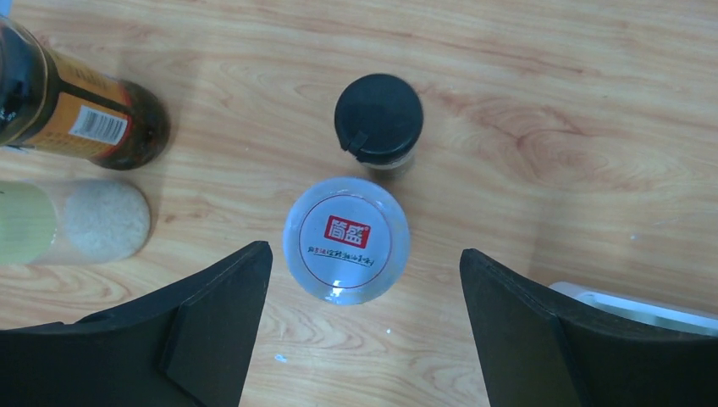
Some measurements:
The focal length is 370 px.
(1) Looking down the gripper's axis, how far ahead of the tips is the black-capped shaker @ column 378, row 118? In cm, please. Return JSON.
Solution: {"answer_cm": 5.5}
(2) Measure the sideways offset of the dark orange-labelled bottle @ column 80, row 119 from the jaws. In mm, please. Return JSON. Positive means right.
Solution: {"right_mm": -163}
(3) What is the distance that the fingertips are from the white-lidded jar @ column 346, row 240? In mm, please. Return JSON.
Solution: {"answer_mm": 24}
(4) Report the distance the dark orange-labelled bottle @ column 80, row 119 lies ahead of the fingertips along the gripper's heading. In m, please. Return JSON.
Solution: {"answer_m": 0.085}
